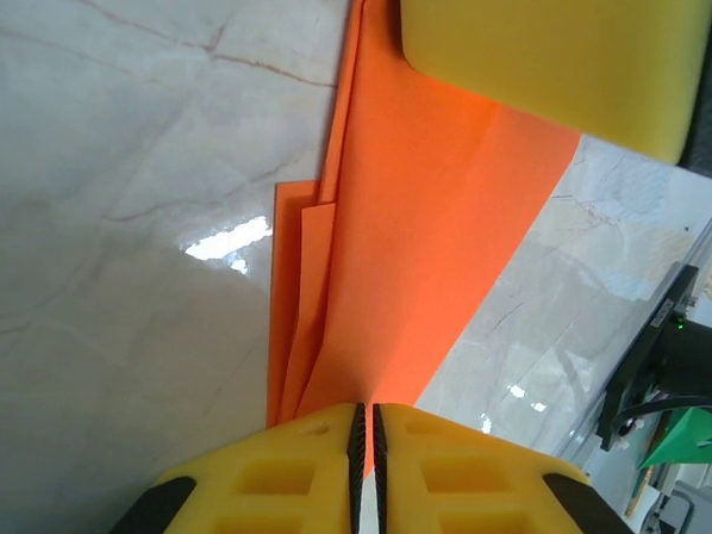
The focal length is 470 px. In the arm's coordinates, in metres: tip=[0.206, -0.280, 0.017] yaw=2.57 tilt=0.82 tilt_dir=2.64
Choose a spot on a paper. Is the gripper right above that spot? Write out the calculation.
Paper: pixel (417, 236)
Spot straight below the gripper: (352, 417)
Error right in the image ~ 0.016 m
Error up in the image ~ 0.036 m
Image right, in the arm's axes = (cos(yaw), sin(yaw)) = (cos(2.57), sin(2.57)) = (-0.841, 0.541)
Image up, in the arm's axes = (-sin(yaw), cos(yaw)) = (-0.541, -0.841)
Move = error right * image right + error up * image up = 0.016 * (-0.841, 0.541) + 0.036 * (-0.541, -0.841) = (-0.033, -0.022) m
New position = tip + move = (0.206, -0.280) + (-0.033, -0.022) = (0.173, -0.302) m
Length of the move = sqrt((-0.033)**2 + (-0.022)**2) = 0.040 m
Lined up (within 0.02 m)? 0.040 >= 0.02, so no
